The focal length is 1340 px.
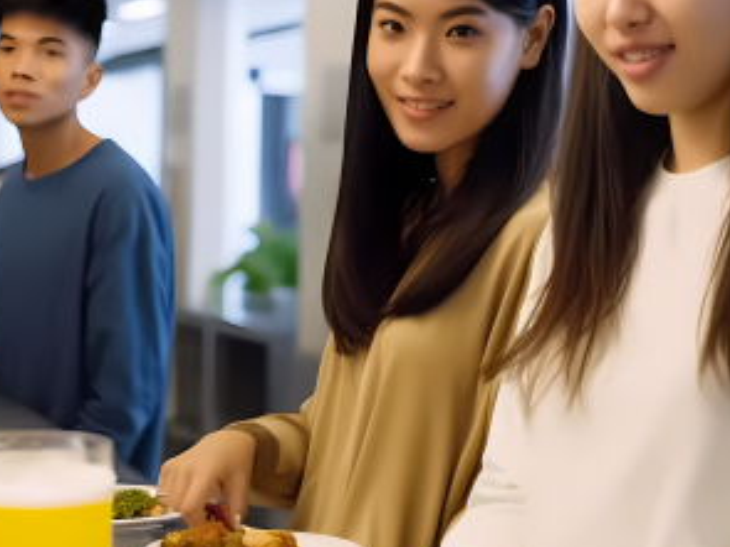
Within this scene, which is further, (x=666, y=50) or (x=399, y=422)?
(x=399, y=422)

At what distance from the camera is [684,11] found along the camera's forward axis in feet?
3.30

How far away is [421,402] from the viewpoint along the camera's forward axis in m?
1.44

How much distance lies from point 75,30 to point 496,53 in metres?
0.61

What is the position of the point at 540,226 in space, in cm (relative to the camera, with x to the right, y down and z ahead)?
(19, -5, 145)

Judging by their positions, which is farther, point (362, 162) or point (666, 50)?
point (362, 162)

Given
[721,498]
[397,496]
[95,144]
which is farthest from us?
[95,144]

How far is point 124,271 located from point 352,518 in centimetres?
48

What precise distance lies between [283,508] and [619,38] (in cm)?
77

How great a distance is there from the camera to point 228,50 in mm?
1798

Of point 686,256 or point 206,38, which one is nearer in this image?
point 686,256

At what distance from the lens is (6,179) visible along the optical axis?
183 cm

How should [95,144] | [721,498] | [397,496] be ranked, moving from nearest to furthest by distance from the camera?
1. [721,498]
2. [397,496]
3. [95,144]

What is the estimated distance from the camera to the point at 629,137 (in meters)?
1.13

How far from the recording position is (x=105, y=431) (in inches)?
70.1

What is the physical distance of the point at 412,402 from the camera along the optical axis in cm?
145

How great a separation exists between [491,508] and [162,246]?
0.78m

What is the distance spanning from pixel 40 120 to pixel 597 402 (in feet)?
3.21

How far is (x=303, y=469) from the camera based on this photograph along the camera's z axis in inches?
61.0

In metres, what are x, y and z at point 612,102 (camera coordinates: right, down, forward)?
(0.21, -0.15, 1.14)

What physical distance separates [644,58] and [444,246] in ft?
1.53

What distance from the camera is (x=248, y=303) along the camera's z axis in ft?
5.81

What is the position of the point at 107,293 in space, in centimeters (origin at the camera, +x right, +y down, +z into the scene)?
(-34, 3, 175)
